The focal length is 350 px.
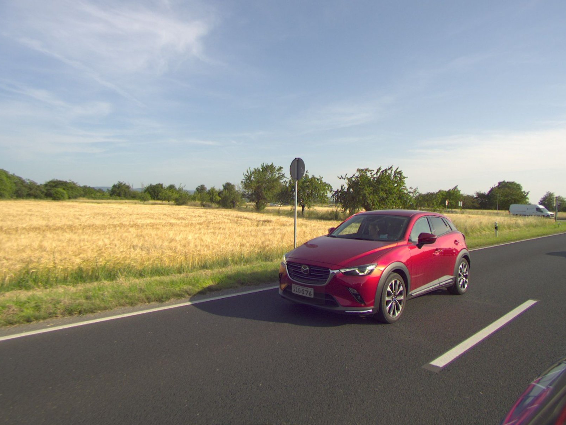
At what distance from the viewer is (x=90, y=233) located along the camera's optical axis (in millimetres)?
14441

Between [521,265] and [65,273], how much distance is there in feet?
38.5

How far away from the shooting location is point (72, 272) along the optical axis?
311 inches

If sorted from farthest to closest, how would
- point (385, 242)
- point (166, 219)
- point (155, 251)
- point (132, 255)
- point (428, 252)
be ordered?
1. point (166, 219)
2. point (155, 251)
3. point (132, 255)
4. point (428, 252)
5. point (385, 242)

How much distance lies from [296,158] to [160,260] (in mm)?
4641

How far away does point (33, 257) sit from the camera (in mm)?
8113

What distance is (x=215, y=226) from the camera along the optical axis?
61.7ft

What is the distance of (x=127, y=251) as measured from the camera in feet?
32.2

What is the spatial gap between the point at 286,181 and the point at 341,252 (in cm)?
3710

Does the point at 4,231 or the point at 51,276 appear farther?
the point at 4,231

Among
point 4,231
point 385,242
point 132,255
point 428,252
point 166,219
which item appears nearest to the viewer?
point 385,242

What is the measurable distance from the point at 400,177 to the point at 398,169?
3.56 feet

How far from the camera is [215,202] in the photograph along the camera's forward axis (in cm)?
7227

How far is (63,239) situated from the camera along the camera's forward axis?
37.4 feet

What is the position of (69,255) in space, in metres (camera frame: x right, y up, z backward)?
(-5.46, -1.06, -8.66)

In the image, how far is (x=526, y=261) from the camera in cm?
1073

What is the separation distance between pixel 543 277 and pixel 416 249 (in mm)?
5084

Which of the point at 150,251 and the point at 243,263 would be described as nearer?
the point at 150,251

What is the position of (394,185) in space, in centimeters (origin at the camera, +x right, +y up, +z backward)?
(1034, 248, -3356)

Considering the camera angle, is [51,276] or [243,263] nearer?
[51,276]

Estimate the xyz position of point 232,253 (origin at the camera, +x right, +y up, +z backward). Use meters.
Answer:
(-1.65, -1.30, -11.44)

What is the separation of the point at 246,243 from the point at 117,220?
474 inches

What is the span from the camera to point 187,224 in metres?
21.0
